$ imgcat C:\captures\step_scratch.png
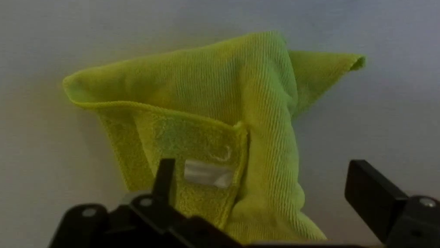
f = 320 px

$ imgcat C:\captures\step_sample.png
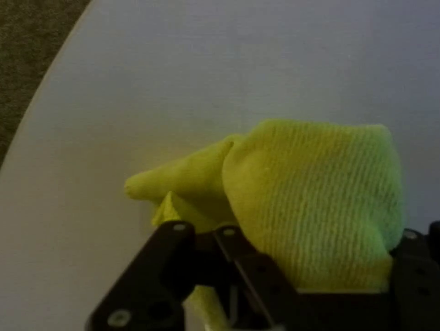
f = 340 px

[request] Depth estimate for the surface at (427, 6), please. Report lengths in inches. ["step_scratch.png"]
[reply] 9.4 inches
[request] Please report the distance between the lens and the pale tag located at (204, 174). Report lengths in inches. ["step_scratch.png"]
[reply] 10.5 inches
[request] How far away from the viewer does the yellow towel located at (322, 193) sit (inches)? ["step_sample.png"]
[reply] 4.6 inches
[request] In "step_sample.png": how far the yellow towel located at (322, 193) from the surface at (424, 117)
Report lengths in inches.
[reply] 3.1 inches
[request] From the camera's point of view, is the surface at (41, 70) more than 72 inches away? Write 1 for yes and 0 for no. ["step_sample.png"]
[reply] 0
